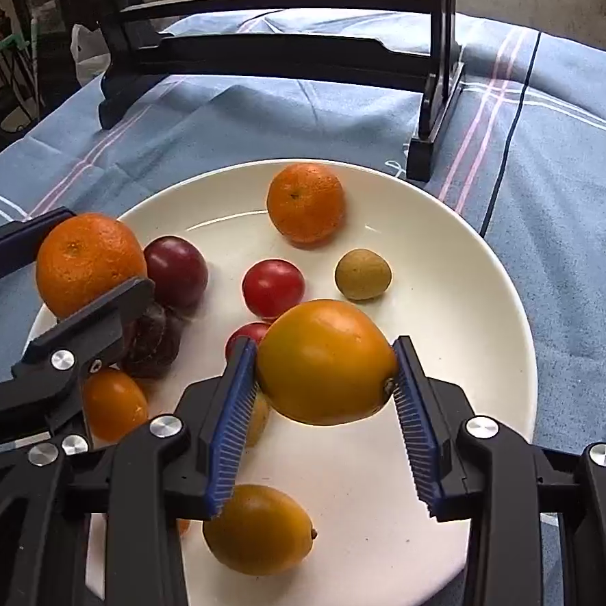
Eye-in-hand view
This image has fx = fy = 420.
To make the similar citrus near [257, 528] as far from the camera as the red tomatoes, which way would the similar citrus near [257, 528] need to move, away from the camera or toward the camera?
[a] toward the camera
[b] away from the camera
b
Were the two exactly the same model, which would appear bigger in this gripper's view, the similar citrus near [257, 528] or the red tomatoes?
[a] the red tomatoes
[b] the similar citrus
b
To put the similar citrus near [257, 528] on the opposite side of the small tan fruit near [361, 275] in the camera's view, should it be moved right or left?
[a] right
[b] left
a
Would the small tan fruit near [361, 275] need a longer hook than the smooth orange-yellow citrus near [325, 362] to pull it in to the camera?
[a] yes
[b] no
a
